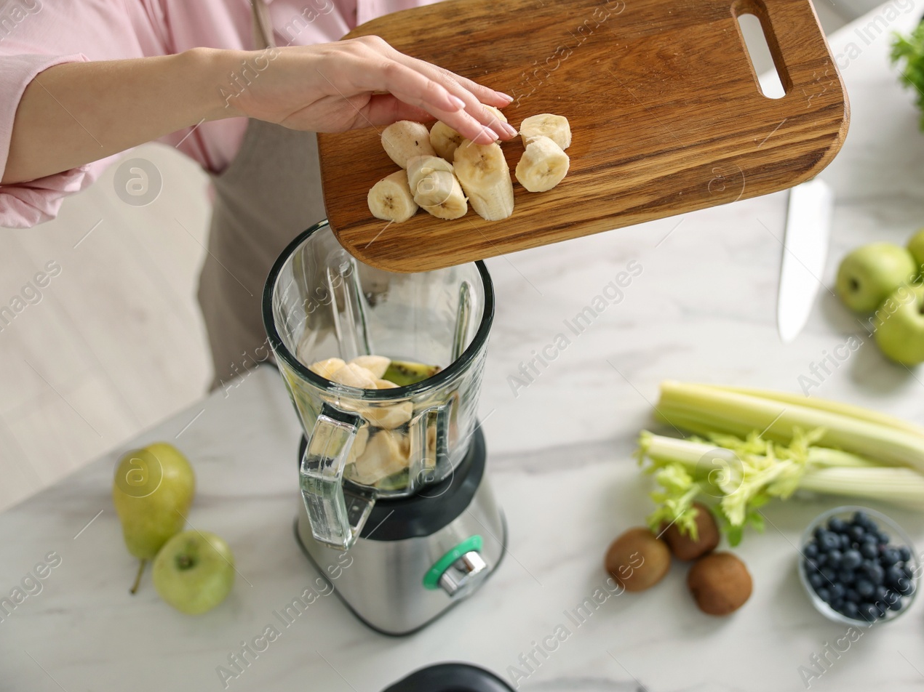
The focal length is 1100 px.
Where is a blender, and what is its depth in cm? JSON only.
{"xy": [390, 434], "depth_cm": 70.7}
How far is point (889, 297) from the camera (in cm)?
96.7
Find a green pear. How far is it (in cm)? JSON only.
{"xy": [153, 499], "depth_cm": 82.2}
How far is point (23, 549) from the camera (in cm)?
83.3
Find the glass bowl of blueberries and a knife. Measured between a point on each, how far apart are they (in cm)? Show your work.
Glass bowl of blueberries: pixel (858, 566), depth ≈ 83.6 cm
Knife: pixel (803, 254), depth ≈ 101.8 cm
Offset across the image ≈ 25.0 cm
Depth offset = 101.8 - 83.6 = 18.2 cm
Straight-line distance = √(offset across the image² + depth offset²) = √(25.0² + 18.2²) = 30.9 cm
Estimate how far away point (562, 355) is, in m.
0.96
